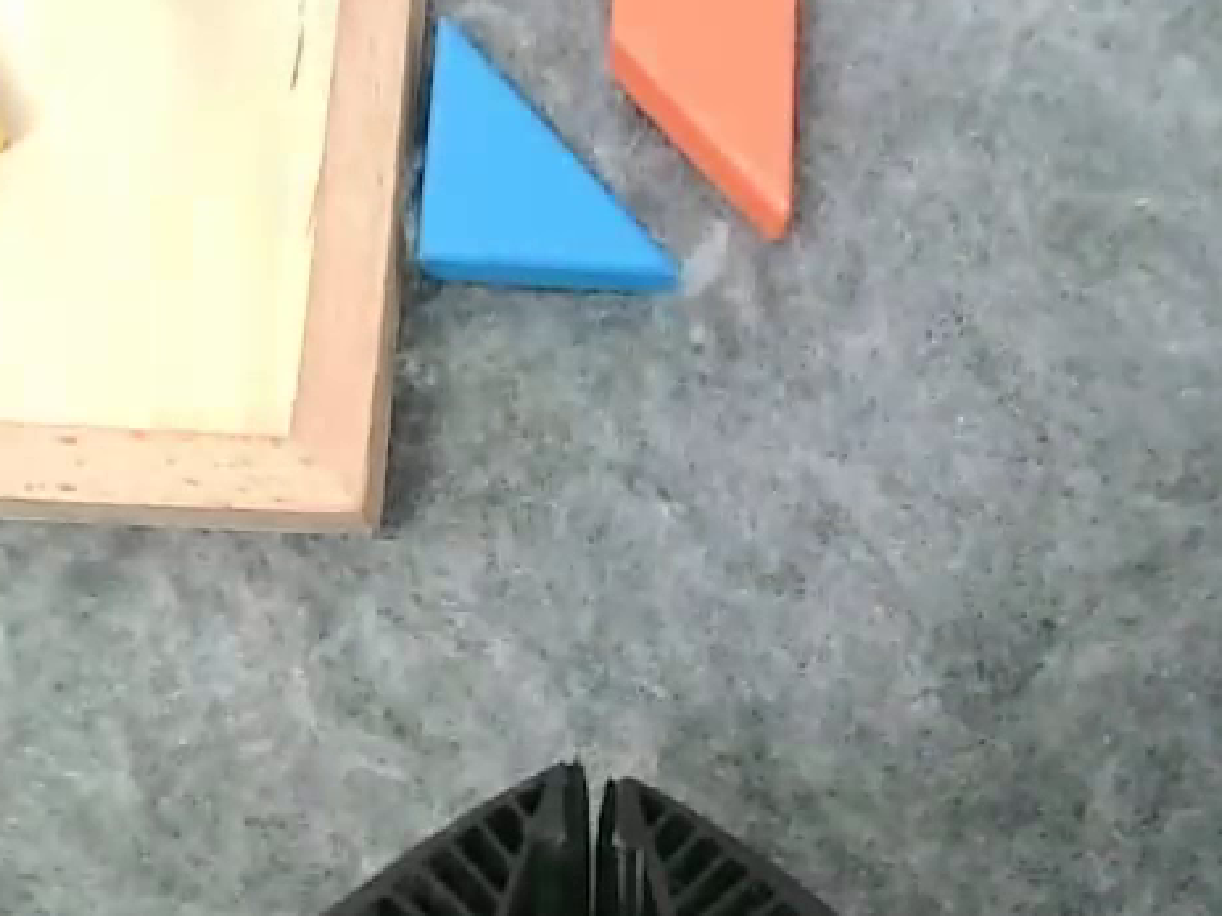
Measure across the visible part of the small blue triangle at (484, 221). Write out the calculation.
Physical size ≈ 2.5 cm
Opposite edges: (429, 273), (566, 146)
Size in the image = sqrt((566 - 429)^2 + (273 - 146)^2) = 187 px
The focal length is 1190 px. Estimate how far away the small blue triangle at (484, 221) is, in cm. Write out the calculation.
Distance = focal length * physical size / size in the image = 1190 * 2.5 / 187 = 15.9 cm
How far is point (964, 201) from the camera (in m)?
0.168
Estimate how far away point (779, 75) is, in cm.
16.0
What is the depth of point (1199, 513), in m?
0.160
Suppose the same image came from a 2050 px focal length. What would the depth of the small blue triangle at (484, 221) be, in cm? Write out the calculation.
Distance = focal length * physical size / size in the image = 2050 * 2.5 / 187 = 27.4 cm
